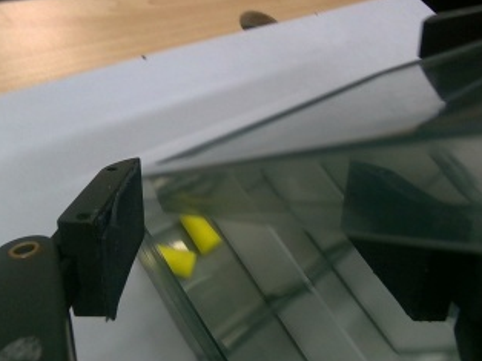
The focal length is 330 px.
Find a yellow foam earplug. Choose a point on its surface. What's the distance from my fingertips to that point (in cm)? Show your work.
Where the fingertips would meet: pixel (240, 184), depth: about 11.2 cm
Yellow foam earplug: pixel (204, 235), depth: about 17.7 cm
Ahead = object depth - fingertip depth = 17.7 - 11.2 = 6.5 cm
Right of the fingertips: about -1.3 cm
Down from the fingertips: about 2.8 cm
Straight-line distance = sqrt(ahead^2 + right^2 + down^2) = sqrt(6.5^2 + (-1.3)^2 + 2.8^2) = 7.2 cm
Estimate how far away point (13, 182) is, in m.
0.169
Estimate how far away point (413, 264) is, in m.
0.072
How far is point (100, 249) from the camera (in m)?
0.071
